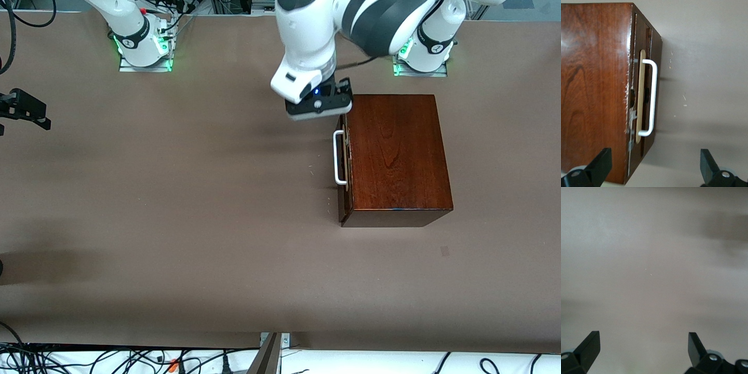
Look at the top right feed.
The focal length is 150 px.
how far till the fingertips are even with the drawer located at (x=644, y=97)
Answer in centimeters. Roughly is fine. Answer in a sentence. The fingertips would come level with the drawer located at (x=644, y=97) after a forward move of 19 cm.
The drawer located at (x=644, y=97): how far above or below the gripper axis, as the wrist camera sees it? Answer in centimeters. Roughly is fine. Answer in a sentence. In end-effector coordinates, the vertical delta from the gripper's pointing axis to the drawer located at (x=644, y=97) is 4 cm up.
how far sideways is the drawer located at (x=644, y=97) from the tool tip
Answer in centimeters. Roughly is fine. Answer in a sentence. With respect to the gripper tips, the lateral displacement of the drawer located at (x=644, y=97) is 4 cm to the left.
